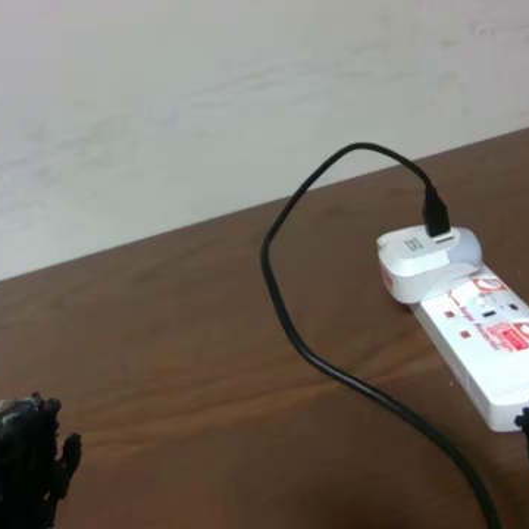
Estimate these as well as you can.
Could you estimate how far the white plug at [426, 263] is from the camera?
Answer: Relative to the camera, the white plug at [426, 263] sits at a depth of 0.334 metres.
Can you estimate how wide the white plug at [426, 263] actually is?
Answer: To fit around the white plug at [426, 263], the fingers should spread 0.072 metres.
